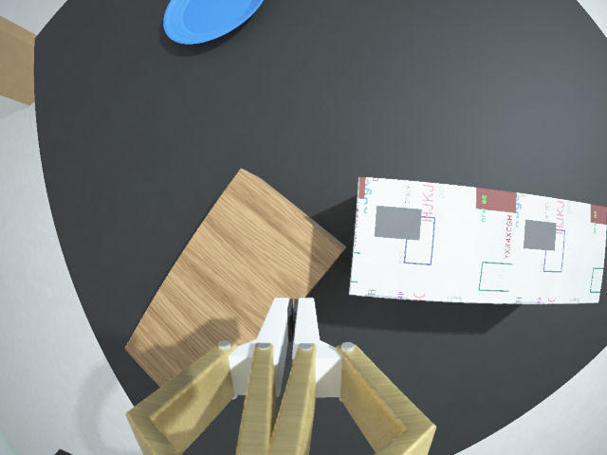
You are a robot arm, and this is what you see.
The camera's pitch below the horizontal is 79°.
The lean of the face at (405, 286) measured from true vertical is 90°.
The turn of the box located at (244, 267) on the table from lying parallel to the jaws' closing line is 51°.
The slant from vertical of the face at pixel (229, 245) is 90°.
